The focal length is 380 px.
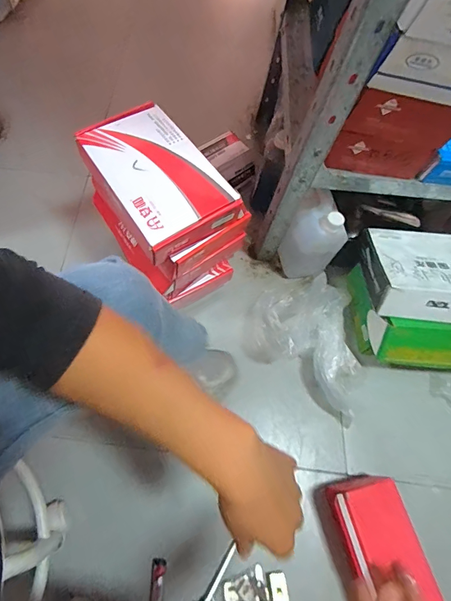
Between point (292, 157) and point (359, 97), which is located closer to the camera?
point (359, 97)

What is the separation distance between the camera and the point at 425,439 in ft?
2.645

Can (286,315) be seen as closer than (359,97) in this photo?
No

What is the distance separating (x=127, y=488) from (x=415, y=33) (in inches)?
31.27

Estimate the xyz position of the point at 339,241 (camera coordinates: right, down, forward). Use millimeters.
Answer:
(205, -117, 715)

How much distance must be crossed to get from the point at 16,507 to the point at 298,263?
2.160 ft

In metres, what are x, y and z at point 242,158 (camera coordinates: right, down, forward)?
(0.040, -0.349, 0.881)

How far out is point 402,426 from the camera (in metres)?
0.812

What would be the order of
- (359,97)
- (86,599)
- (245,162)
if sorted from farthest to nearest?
1. (245,162)
2. (86,599)
3. (359,97)

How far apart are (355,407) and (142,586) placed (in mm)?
469

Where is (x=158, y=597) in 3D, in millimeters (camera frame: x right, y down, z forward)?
(-110, 443, 659)

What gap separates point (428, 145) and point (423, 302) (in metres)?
0.264

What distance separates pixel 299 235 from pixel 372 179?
16.6 cm

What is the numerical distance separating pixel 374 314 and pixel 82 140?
58.8 cm

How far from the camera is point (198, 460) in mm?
301

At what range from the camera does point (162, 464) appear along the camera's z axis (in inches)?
29.78

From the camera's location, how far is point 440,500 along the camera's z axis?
76.3 centimetres

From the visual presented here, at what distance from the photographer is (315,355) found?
30.70 inches

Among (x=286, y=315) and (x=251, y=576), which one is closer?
(x=251, y=576)

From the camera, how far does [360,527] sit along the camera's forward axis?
25.59 inches

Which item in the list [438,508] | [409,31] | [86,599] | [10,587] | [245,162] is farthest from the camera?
[245,162]

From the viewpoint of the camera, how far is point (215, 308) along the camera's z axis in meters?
0.840

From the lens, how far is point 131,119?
0.584m
